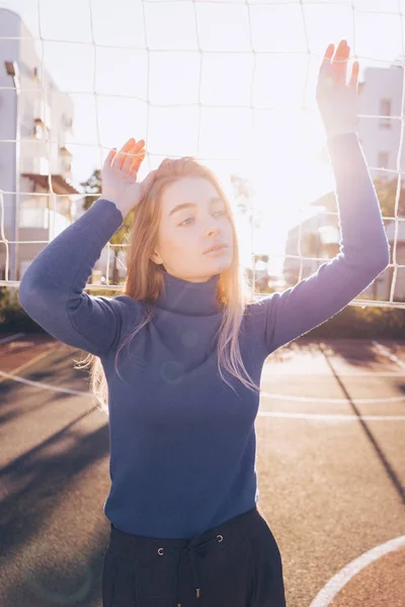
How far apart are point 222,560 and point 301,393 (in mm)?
7324

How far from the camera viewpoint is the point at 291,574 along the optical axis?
140 inches

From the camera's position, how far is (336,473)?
532cm

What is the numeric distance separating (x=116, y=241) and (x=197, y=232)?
9.28 m

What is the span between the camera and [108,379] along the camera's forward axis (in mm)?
1620

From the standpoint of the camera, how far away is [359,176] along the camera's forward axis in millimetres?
1564

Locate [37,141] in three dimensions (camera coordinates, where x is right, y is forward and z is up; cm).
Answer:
(-83, 283, 82)

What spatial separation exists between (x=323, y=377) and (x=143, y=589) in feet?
28.6

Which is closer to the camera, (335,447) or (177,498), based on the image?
(177,498)

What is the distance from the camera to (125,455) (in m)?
1.56

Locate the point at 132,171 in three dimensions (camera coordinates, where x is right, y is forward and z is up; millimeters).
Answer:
(-212, 1691, 398)

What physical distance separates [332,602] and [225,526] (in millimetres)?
2121

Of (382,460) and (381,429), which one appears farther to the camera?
(381,429)

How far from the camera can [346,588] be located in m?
3.39

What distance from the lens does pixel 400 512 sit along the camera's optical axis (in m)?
4.44

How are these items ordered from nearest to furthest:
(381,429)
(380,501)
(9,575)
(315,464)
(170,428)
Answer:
1. (170,428)
2. (9,575)
3. (380,501)
4. (315,464)
5. (381,429)

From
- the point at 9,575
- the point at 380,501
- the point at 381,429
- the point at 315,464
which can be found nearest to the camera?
the point at 9,575

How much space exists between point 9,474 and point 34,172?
68.3 feet

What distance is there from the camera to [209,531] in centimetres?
154

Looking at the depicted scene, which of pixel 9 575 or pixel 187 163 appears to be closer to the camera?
pixel 187 163

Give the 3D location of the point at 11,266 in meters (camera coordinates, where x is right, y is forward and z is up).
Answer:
(-6.52, 19.17, 1.26)

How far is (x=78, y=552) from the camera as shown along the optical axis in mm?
3689

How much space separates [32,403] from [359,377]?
561 centimetres
